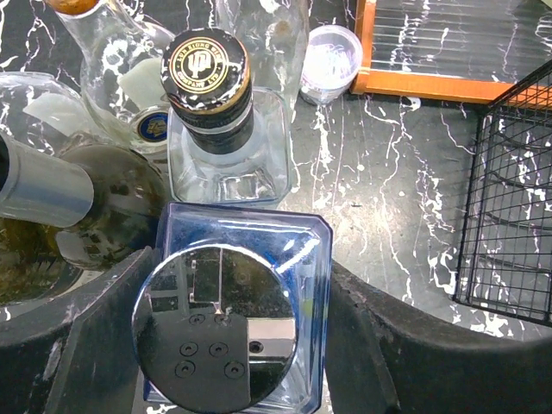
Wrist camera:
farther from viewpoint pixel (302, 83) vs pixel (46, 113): pixel (302, 83)
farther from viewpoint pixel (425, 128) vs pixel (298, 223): pixel (425, 128)
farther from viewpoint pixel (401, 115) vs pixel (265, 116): pixel (401, 115)
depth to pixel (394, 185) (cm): 40
